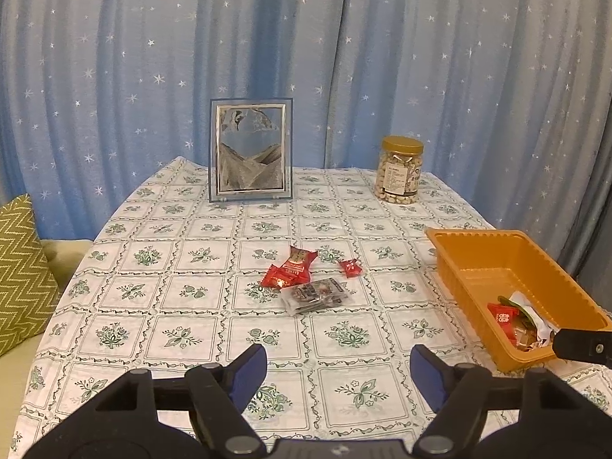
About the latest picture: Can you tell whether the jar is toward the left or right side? right
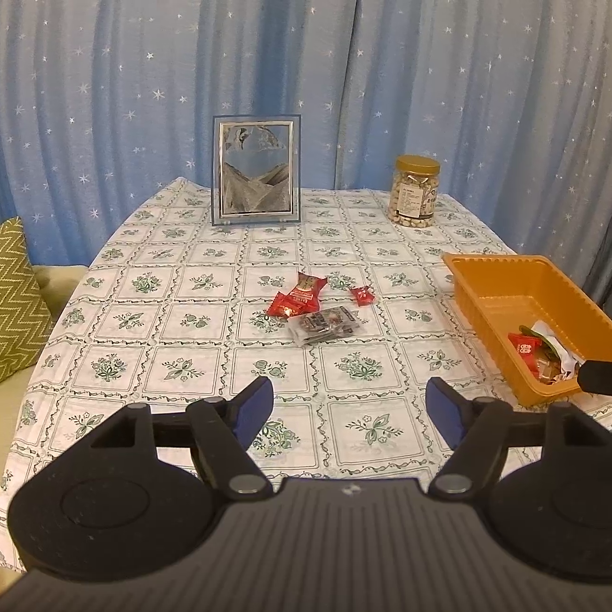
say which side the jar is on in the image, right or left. right
